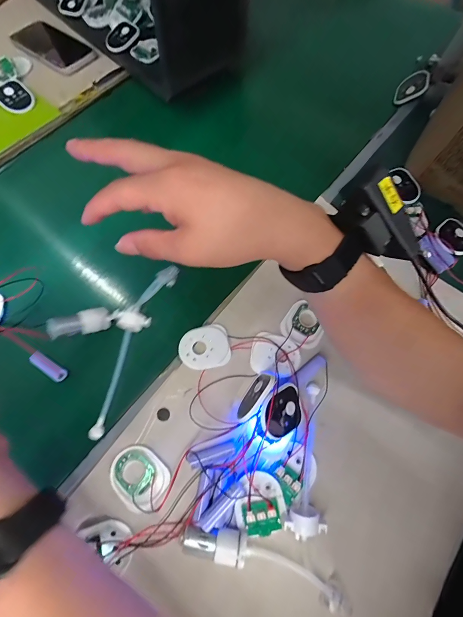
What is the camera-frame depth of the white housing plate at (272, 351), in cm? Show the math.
Edges: (250, 354), (300, 354)
True size across the view ≈ 5.8 cm
Apparent size = 300 - 250 = 50 px
Focal length ≈ 300 px
Distance from the camera = focal length × true size / apparent size = 300 × 5.8 / 50 = 34.8 cm
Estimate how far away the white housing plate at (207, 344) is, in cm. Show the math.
Edges: (178, 348), (230, 348)
True size across the view ≈ 6.0 cm
Apparent size = 230 - 178 = 52 px
Distance from the camera = focal length × true size / apparent size = 300 × 6.0 / 52 = 34.6 cm
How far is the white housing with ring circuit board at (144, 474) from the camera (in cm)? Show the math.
Edges: (117, 455), (160, 502)
True size across the view ≈ 6.4 cm
Apparent size = √((160 - 117)² + (502 - 455)²) = 64 px
Distance from the camera = focal length × true size / apparent size = 300 × 6.4 / 64 = 30.0 cm
